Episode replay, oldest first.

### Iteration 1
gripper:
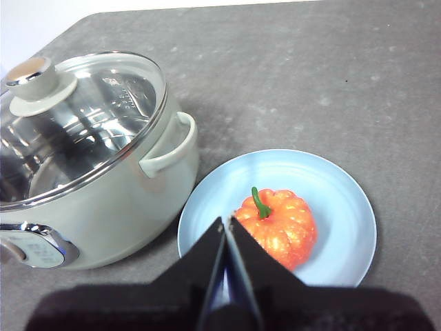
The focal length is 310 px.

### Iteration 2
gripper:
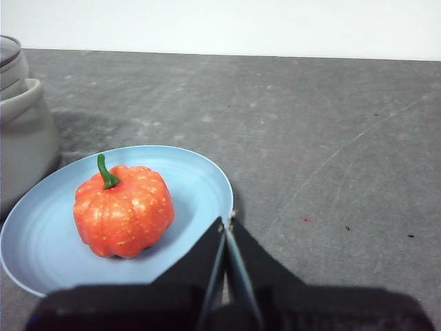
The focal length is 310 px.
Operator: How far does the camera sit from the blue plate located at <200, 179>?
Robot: 34 centimetres.
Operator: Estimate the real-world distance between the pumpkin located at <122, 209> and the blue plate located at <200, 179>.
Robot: 12 centimetres.
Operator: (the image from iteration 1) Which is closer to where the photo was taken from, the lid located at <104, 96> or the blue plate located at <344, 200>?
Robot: The blue plate.
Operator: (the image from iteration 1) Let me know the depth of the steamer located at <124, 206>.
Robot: 29 centimetres.
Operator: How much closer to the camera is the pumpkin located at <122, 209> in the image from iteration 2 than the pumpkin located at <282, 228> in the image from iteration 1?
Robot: 4 centimetres.
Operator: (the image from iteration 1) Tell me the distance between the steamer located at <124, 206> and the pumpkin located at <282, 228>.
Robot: 15 centimetres.
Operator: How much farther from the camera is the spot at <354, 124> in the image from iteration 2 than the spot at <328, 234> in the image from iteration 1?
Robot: 12 centimetres.
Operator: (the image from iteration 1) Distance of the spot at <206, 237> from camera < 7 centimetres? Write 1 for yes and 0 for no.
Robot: 0
